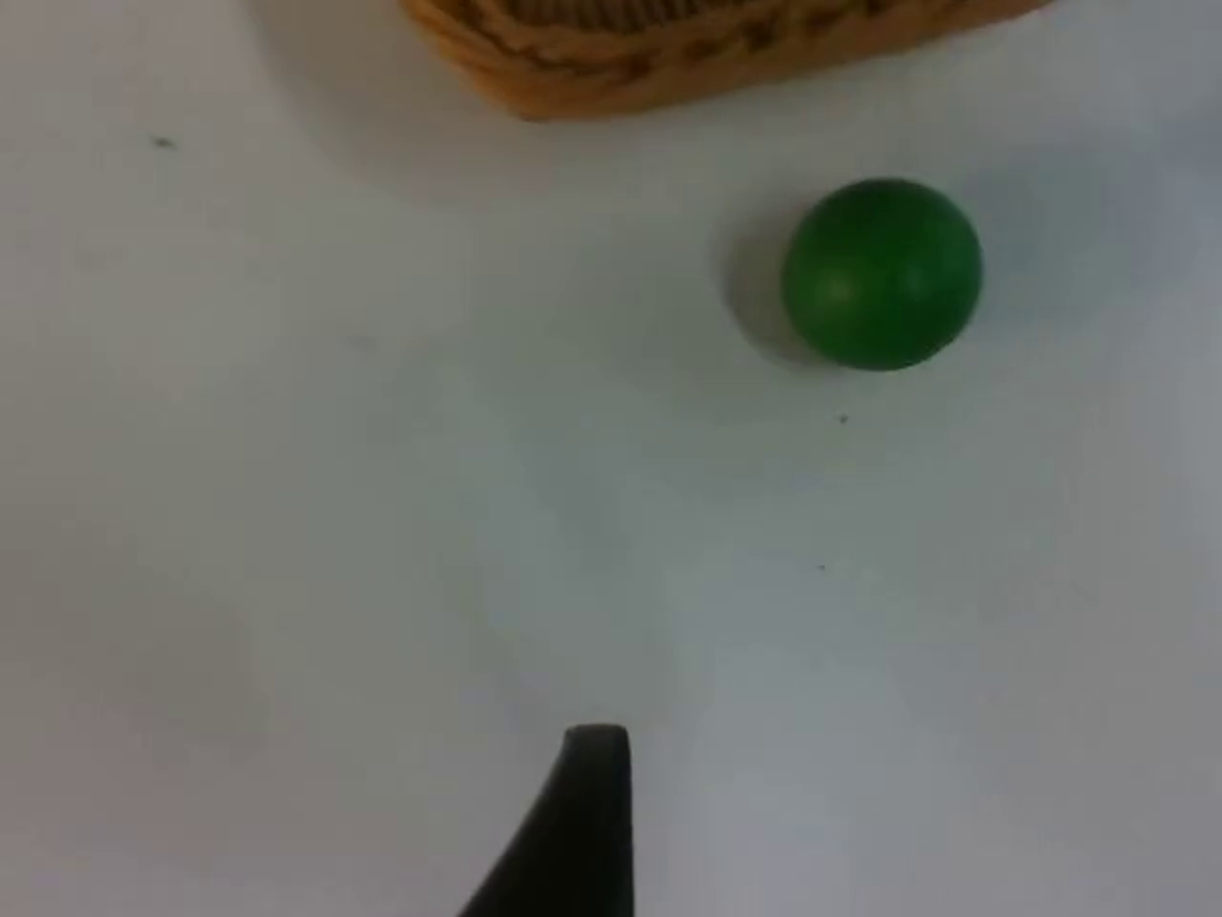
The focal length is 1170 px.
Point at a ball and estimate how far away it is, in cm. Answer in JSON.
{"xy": [883, 272], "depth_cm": 24.7}
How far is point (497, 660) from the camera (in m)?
0.255
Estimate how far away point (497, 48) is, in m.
0.210
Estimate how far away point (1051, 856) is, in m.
0.272
